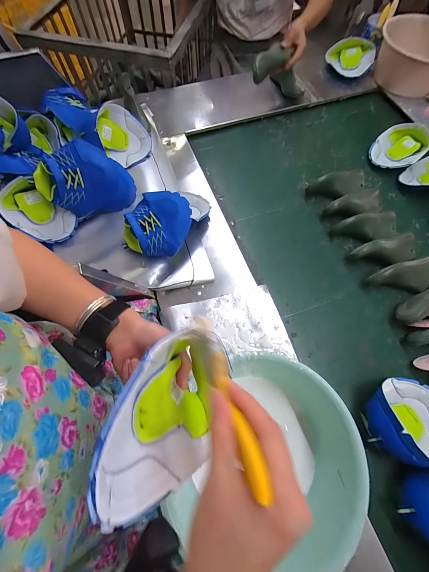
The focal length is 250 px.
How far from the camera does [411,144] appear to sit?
0.799 metres

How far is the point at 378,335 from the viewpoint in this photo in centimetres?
60.3

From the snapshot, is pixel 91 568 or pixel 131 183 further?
pixel 131 183

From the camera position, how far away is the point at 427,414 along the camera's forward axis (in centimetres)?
51.7

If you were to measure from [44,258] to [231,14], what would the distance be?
4.295ft

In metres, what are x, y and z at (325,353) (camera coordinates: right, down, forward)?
(0.265, 0.161, 0.587)

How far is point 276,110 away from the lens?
89.2 cm

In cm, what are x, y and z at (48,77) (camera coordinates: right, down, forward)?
(-45.9, -57.7, 68.2)

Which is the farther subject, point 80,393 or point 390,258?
point 390,258

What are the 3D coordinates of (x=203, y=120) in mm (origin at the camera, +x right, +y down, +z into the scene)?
(-37, -579, 862)

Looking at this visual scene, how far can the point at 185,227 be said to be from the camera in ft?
1.895

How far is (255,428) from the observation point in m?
0.176

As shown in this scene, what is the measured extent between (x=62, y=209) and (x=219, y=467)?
66.9 cm

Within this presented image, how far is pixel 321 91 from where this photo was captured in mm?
996

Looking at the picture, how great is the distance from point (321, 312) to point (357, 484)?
1.131 ft

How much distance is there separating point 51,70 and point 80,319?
0.769 metres

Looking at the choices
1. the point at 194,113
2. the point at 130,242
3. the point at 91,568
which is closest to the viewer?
the point at 91,568

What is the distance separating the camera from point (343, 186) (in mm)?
727

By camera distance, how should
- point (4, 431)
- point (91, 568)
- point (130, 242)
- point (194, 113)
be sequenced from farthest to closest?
point (194, 113), point (130, 242), point (91, 568), point (4, 431)

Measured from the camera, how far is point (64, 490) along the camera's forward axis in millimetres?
190

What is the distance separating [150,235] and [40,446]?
0.450m

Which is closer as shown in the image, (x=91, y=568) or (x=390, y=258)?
(x=91, y=568)

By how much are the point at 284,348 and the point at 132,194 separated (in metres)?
0.559
